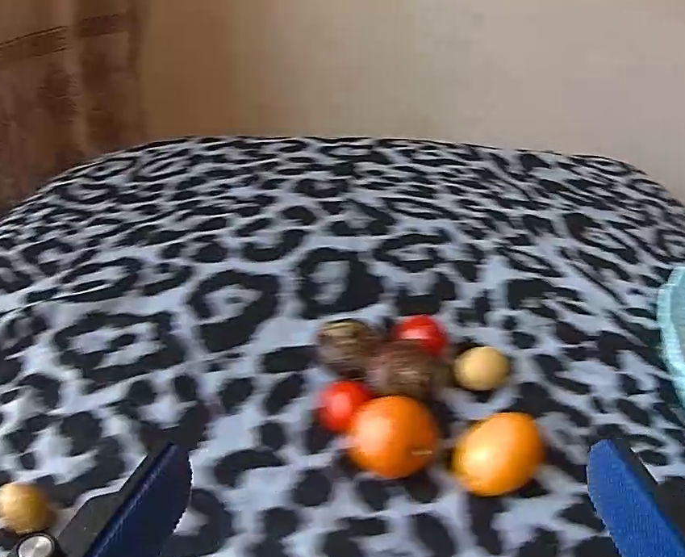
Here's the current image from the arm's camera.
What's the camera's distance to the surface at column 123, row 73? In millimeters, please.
It's about 1131 mm away.

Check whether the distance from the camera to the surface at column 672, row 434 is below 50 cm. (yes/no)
yes

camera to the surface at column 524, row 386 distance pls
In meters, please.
Around 0.279 m.

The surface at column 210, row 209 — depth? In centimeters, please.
Roughly 44.6 cm.

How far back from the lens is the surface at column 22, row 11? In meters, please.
It's about 0.684 m away.

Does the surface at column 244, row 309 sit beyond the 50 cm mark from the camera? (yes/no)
no

